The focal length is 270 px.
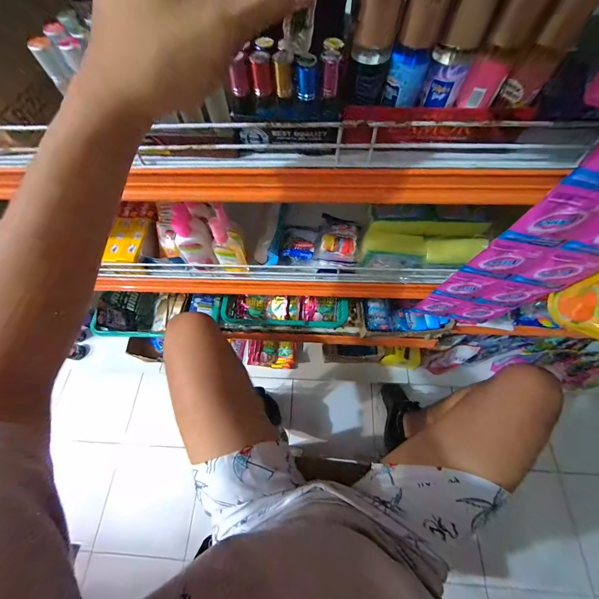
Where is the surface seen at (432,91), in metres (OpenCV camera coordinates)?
(0.116, -0.182, 0.232)

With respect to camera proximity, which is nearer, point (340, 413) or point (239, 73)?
point (239, 73)

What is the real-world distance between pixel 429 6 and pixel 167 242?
0.485 metres

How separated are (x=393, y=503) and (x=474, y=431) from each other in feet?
0.582

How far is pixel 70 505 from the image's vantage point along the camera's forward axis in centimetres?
85.6

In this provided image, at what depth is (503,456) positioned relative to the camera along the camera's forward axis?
41.0 cm

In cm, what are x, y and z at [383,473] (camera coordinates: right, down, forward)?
(15.0, 31.1, 47.5)

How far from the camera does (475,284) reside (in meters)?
0.437

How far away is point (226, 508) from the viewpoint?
0.410 meters

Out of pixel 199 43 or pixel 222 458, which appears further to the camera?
pixel 222 458

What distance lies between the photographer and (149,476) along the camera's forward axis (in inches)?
37.57

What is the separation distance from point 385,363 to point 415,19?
848 millimetres

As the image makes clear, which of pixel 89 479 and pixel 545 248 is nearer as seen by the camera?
pixel 545 248

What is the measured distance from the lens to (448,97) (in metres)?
0.236

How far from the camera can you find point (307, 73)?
0.717ft

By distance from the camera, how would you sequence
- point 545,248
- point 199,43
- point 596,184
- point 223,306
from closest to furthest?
point 199,43 → point 596,184 → point 545,248 → point 223,306

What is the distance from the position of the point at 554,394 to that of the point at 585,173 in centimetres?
34.2

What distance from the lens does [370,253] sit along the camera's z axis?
17.87 inches

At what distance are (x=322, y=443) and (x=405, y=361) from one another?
1.357ft

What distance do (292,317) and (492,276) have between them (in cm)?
43.4

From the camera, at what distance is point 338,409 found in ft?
3.173

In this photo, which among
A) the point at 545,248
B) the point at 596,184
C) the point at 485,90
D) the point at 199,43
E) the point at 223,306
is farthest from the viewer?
the point at 223,306

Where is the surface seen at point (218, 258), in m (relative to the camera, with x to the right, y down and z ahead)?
(-0.140, -0.071, 0.461)
